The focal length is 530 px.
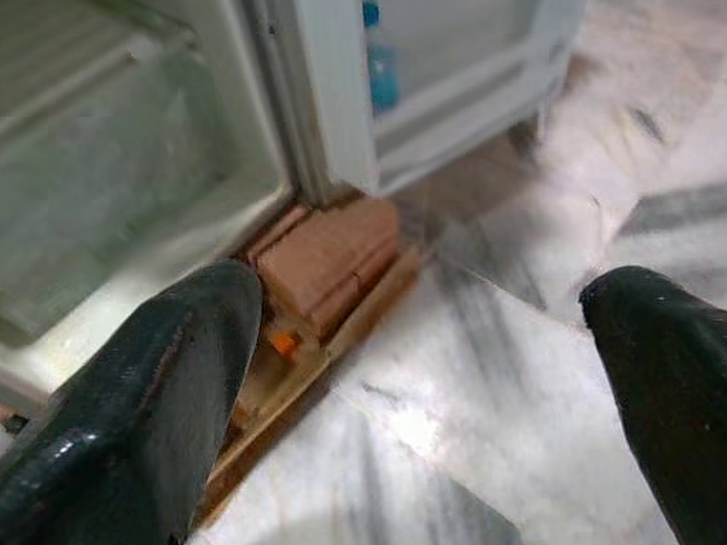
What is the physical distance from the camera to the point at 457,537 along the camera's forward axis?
0.73 metres

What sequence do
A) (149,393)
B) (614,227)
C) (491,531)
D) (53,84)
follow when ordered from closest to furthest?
(149,393), (53,84), (491,531), (614,227)

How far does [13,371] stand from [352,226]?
1.477 ft

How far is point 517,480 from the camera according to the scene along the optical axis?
2.491 feet

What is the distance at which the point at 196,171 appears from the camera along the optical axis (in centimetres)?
73.7

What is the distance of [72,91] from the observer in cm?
54.1

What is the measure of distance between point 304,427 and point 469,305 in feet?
1.11

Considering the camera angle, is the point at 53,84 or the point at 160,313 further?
the point at 53,84

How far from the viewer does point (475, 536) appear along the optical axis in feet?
2.39

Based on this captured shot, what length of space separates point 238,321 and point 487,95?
645 mm

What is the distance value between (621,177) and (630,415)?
107.6cm

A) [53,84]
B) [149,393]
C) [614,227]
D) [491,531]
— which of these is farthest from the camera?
[614,227]

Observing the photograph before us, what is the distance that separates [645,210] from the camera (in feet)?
3.23

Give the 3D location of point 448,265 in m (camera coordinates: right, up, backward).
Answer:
(0.153, 0.014, -0.953)

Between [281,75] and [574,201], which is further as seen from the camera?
[574,201]

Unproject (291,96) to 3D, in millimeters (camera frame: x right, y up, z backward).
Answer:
(-83, 203, -606)

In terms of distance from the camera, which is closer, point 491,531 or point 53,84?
point 53,84

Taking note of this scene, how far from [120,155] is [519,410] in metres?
0.66

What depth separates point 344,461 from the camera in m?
0.79

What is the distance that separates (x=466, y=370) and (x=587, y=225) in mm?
376

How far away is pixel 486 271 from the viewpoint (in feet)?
3.08

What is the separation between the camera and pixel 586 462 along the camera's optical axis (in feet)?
2.51

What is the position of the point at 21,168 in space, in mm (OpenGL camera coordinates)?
(-345, 106, -540)
